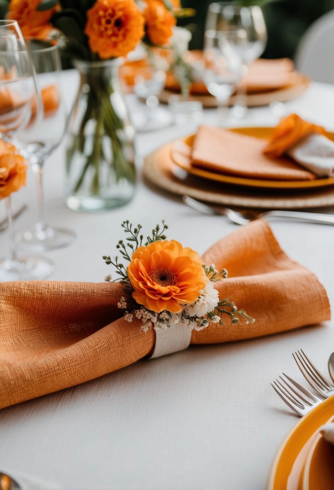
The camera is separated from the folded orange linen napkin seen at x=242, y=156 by 95.9 centimetres.
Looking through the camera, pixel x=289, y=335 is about 67.4 centimetres away.
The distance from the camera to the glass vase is 89.1 centimetres.
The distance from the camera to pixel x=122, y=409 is 59.8 centimetres.
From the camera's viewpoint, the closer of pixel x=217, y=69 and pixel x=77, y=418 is pixel x=77, y=418.
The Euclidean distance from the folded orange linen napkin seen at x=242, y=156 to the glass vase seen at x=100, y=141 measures 17.2 centimetres.
